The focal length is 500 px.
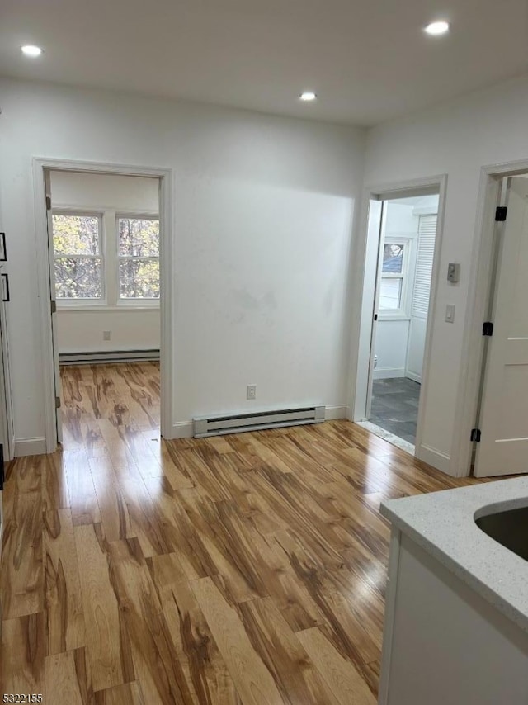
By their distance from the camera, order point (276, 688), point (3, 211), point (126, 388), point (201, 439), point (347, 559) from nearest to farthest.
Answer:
1. point (276, 688)
2. point (347, 559)
3. point (3, 211)
4. point (201, 439)
5. point (126, 388)

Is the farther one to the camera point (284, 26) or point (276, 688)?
point (284, 26)

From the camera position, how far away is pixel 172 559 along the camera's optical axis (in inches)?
101

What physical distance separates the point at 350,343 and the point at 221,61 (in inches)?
103

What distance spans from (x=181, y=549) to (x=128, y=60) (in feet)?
9.07

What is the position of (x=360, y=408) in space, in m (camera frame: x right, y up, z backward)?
(0.91, -0.52, -4.74)

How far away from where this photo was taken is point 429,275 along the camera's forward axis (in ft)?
20.2

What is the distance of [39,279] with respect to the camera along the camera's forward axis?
3570mm

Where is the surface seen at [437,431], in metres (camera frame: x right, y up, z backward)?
(1.29, -0.59, -3.76)

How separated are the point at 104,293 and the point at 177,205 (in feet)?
11.2

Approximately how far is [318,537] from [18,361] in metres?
2.43

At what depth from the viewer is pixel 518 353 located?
3.49 meters

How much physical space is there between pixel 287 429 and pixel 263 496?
1285 mm

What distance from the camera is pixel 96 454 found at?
12.6 feet

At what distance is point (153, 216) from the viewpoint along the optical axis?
22.6ft

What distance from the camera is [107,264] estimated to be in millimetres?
6754

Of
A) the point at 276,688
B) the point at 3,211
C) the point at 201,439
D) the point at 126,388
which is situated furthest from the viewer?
the point at 126,388

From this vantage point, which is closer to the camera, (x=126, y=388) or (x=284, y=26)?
(x=284, y=26)

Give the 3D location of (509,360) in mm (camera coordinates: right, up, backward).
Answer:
(1693, -54, -3477)

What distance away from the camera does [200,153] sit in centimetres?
386

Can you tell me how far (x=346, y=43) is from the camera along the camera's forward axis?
256cm

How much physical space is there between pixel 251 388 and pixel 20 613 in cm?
258

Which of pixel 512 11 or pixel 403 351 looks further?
pixel 403 351
